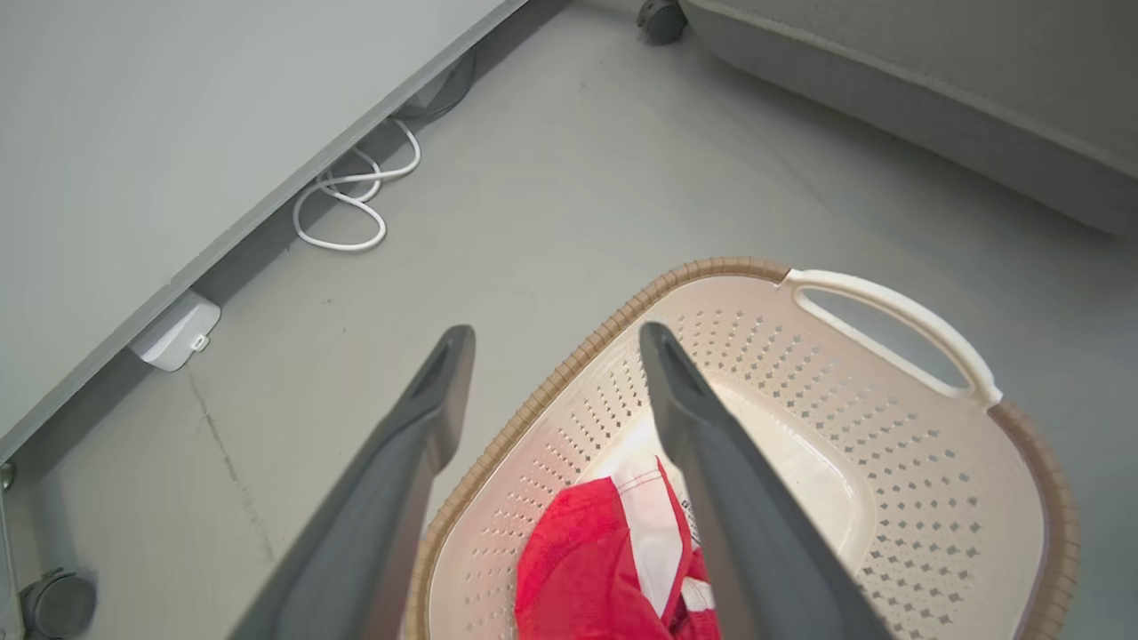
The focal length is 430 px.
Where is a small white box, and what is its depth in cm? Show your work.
Location: (175, 332)
Edge pixels: (147, 363), (213, 303)
Size in the image = √((213 - 147)² + (363 - 303)²) = 89 px
Real size ≈ 9.5 cm
Distance = focal length × real size / size in the image = 430 × 9.5 / 89 = 45.9 cm
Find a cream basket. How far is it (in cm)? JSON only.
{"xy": [889, 461], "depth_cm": 28.0}
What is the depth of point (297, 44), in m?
0.418
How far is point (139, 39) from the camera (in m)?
0.332
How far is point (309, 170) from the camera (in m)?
0.500
